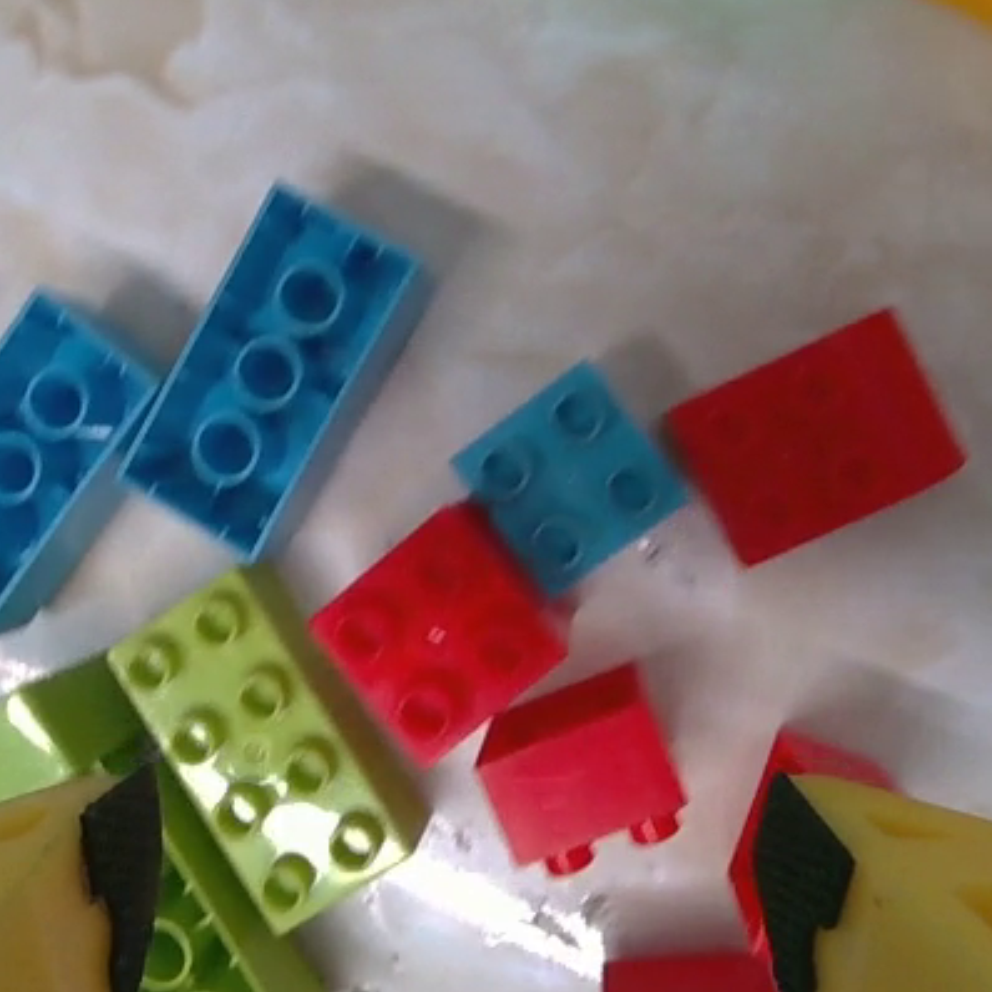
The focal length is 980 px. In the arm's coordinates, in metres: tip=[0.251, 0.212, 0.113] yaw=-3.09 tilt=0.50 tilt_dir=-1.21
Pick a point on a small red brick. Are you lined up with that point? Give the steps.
Small red brick: pixel (577, 761)
Where the gripper would land: (520, 681)
Gap right in the picture ≈ 0.008 m
Gap up in the picture ≈ -0.014 m
Picture right, in the arm's axes = (cos(yaw), sin(yaw)) = (cos(-3.09), sin(-3.09)) = (-0.999, -0.052)
Picture up, in the arm's axes = (-sin(yaw), cos(yaw)) = (0.052, -0.999)
Move = gap right × picture right + gap up × picture up = 0.008 × (-0.999, -0.052) + (-0.014) × (0.052, -0.999) = (-0.009, 0.014) m
Goal = tip + move = (0.251, 0.212) + (-0.009, 0.014) = (0.242, 0.226) m
Length of the move = √((-0.009)² + 0.014²) = 0.017 m
Lined up (within 0.02 m)? 0.017 < 0.02, so yes
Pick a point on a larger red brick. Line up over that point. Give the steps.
Larger red brick: pixel (442, 626)
Where the gripper would land: (520, 681)
Gap right in the picture ≈ -0.014 m
Gap up in the picture ≈ 0.009 m
Picture right, in the arm's axes = (cos(yaw), sin(yaw)) = (cos(-3.09), sin(-3.09)) = (-0.999, -0.052)
Picture up, in the arm's axes = (-sin(yaw), cos(yaw)) = (0.052, -0.999)
Move = gap right × picture right + gap up × picture up = -0.014 × (-0.999, -0.052) + 0.009 × (0.052, -0.999) = (0.014, -0.008) m
Goal = tip + move = (0.251, 0.212) + (0.014, -0.008) = (0.265, 0.204) m
Length of the move = √(0.014² + (-0.008)²) = 0.016 m
Lined up already (within 0.02 m)? 0.016 < 0.02, so yes
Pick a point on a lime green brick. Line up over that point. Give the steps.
Lime green brick: pixel (257, 748)
Where the gripper would land: (520, 681)
Gap right in the picture ≈ -0.052 m
Gap up in the picture ≈ -0.018 m
Picture right, in the arm's axes = (cos(yaw), sin(yaw)) = (cos(-3.09), sin(-3.09)) = (-0.999, -0.052)
Picture up, in the arm's axes = (-sin(yaw), cos(yaw)) = (0.052, -0.999)
Move = gap right × picture right + gap up × picture up = -0.052 × (-0.999, -0.052) + (-0.018) × (0.052, -0.999) = (0.051, 0.021) m
Goal = tip + move = (0.251, 0.212) + (0.051, 0.021) = (0.302, 0.233) m
Length of the move = √(0.051² + 0.021²) = 0.055 m
Lined up already (within 0.02 m)? 0.055 ≥ 0.02, so no
